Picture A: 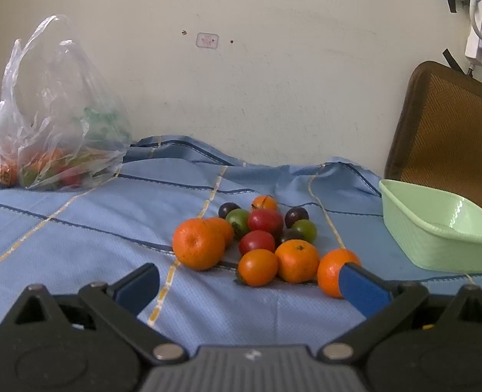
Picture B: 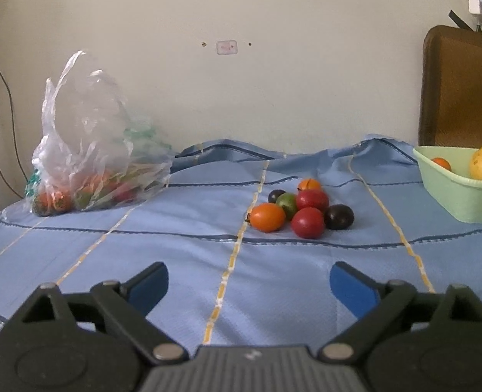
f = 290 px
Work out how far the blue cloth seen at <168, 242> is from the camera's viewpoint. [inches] 10.7 in.
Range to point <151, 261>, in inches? 9.5 in.
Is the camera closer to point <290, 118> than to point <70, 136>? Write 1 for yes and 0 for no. 0
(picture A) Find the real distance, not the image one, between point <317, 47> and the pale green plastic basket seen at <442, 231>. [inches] 13.1 in.
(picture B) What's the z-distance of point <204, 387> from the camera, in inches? 1.9 in.
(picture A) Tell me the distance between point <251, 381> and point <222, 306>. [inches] 5.6 in.
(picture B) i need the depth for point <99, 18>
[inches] 16.1 in.
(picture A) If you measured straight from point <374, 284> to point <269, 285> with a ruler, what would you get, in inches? 4.8 in.
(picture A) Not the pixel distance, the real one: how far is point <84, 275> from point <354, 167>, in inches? 17.1 in.
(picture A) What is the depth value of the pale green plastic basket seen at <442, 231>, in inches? 8.5 in.
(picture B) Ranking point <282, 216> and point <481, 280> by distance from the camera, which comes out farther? Point <282, 216>.
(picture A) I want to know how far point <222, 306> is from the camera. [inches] 7.3 in.
